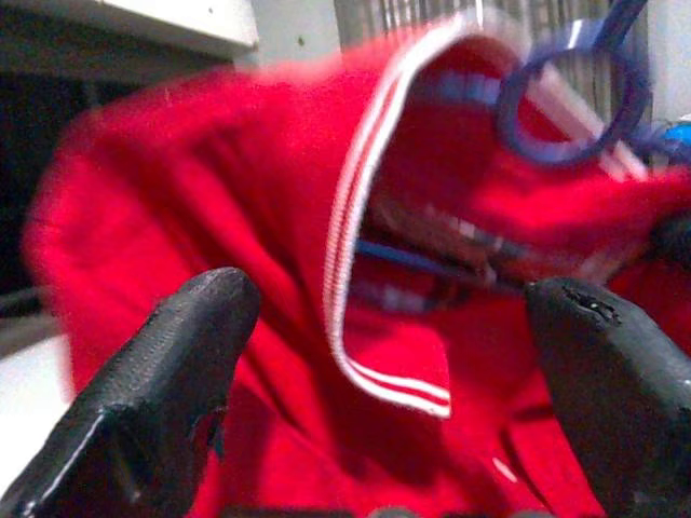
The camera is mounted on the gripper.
What depth does the camera see point column 202, row 243 at? Answer in metres.

0.150

Camera distance of point column 419, row 400? Answer in metres.

0.128

How far does point column 225, row 179 lie from the point of view of this shot? Answer in metres.

0.151

Distance of point column 550, row 191 from the lens? Answer in metres.

0.163

Depth check: which is nearer the camera, point column 432, row 289 or point column 105, row 198?

point column 105, row 198

Measure the straight-line distance from point column 419, row 400 to point column 253, row 174. Answer in metres.

0.090

